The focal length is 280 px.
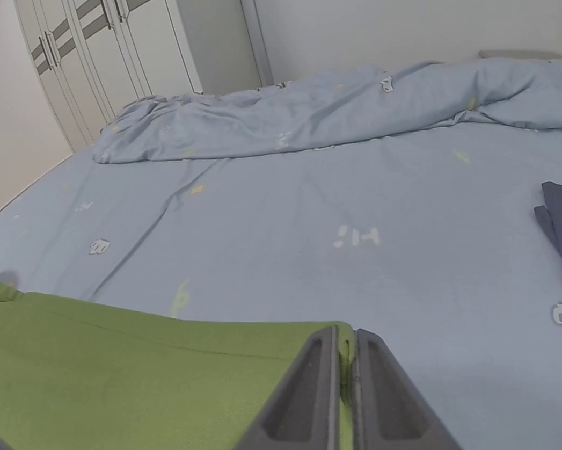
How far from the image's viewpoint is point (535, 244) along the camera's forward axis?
205 mm

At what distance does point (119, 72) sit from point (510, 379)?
1751 millimetres

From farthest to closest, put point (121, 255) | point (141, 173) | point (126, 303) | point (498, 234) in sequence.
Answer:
1. point (141, 173)
2. point (121, 255)
3. point (126, 303)
4. point (498, 234)

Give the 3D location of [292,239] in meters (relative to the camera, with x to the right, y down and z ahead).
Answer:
(0.013, 0.016, 0.321)

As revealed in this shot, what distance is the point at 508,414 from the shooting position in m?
0.126

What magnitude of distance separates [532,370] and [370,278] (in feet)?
0.510

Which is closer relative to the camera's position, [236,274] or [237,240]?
[236,274]

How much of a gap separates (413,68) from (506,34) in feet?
3.224

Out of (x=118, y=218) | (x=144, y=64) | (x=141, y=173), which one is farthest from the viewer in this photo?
(x=144, y=64)

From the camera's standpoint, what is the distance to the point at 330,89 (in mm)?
566

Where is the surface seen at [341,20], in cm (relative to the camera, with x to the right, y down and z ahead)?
(26.3, -101.5, 114.6)

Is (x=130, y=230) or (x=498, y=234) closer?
(x=498, y=234)

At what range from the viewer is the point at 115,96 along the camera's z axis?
1.392m

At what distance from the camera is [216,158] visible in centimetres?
57.6

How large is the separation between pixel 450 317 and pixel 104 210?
0.602 m

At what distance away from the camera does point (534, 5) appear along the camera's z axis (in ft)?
2.243

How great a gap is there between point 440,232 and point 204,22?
1.323m

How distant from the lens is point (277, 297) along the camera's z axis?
265 millimetres

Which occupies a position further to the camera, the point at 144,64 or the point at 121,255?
the point at 144,64

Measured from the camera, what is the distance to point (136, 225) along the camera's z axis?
1.463 feet

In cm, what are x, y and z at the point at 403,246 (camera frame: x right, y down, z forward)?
(12.3, 2.3, 26.5)

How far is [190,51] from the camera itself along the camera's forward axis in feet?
3.421

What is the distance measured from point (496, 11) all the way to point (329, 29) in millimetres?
840
